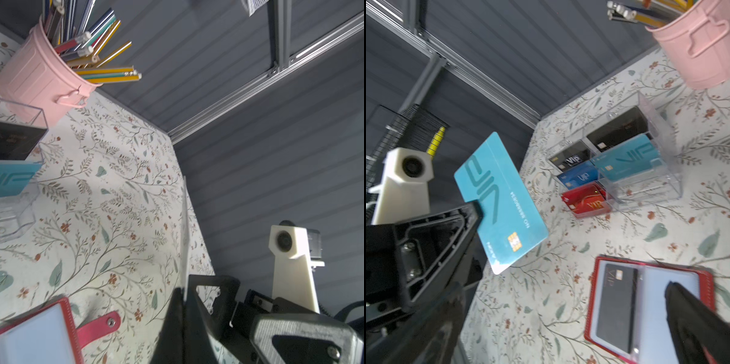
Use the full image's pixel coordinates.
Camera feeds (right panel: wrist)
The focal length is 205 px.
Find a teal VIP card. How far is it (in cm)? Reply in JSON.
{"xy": [502, 202], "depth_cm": 14.8}
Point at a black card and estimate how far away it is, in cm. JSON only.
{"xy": [616, 305], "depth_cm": 26.3}
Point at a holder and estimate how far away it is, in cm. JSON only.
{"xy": [654, 315], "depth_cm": 22.6}
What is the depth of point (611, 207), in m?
0.333
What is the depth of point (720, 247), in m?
0.212
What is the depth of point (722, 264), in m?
0.206
